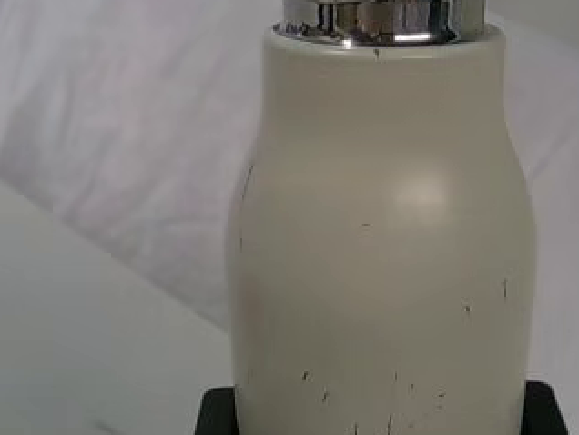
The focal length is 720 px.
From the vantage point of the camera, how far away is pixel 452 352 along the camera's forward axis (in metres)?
0.134

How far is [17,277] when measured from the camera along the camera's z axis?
534 mm

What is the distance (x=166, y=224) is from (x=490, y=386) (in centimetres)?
54.1

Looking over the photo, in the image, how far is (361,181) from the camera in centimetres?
12.5

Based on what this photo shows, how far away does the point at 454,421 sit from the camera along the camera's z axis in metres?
0.140

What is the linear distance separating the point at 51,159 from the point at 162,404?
32.5 cm

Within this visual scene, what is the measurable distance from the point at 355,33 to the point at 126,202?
578 mm

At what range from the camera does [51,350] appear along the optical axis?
473 millimetres

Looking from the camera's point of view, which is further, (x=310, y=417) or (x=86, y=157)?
(x=86, y=157)

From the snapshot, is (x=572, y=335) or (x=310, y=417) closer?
(x=310, y=417)

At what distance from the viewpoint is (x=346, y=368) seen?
0.135 metres

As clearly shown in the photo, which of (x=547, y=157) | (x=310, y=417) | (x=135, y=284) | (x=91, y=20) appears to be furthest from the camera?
(x=91, y=20)

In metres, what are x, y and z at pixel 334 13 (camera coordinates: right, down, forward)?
(0.008, -0.035, 0.120)

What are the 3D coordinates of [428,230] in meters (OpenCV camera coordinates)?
(0.025, 0.002, 0.125)

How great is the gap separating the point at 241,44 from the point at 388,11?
50.5 centimetres

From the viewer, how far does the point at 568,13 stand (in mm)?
709

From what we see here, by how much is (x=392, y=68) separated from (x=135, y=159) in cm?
56.8

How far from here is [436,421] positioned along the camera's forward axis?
13.9cm

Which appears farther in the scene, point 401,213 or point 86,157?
point 86,157

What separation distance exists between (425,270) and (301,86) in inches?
1.54

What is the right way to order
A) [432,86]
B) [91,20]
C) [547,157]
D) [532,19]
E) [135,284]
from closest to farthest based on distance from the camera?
1. [432,86]
2. [547,157]
3. [135,284]
4. [91,20]
5. [532,19]

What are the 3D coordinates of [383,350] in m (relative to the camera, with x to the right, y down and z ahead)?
(0.017, 0.024, 0.131)

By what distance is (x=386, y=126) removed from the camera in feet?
0.399
